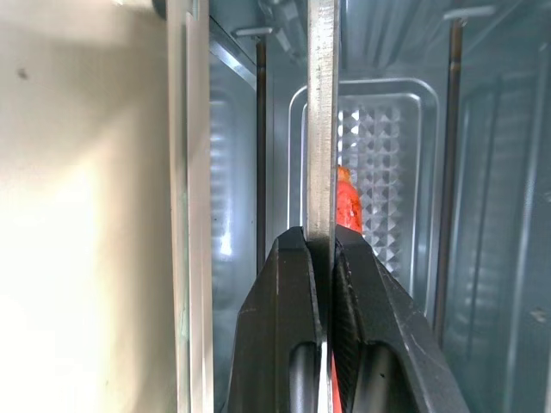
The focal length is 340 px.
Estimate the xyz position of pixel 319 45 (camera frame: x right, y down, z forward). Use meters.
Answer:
(0.010, -0.035, 0.073)

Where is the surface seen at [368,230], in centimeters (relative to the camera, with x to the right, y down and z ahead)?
(11.3, 2.7, 39.3)

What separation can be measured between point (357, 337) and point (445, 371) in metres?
0.015

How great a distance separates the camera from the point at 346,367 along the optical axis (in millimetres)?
66

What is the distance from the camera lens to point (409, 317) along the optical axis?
0.062 meters

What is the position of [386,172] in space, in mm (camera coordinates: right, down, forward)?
(130, -38, 384)

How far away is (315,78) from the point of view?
0.074m

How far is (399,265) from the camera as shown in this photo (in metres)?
0.380

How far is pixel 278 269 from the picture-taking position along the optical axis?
70 millimetres

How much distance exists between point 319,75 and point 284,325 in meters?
0.052

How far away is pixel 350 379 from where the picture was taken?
0.064m

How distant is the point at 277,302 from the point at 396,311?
22mm

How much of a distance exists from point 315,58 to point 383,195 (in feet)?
1.099

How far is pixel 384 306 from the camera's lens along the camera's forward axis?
62mm

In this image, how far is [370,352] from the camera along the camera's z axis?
0.190 feet

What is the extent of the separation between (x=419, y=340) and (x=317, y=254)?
2.7 cm

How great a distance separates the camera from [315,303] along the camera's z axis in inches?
2.53
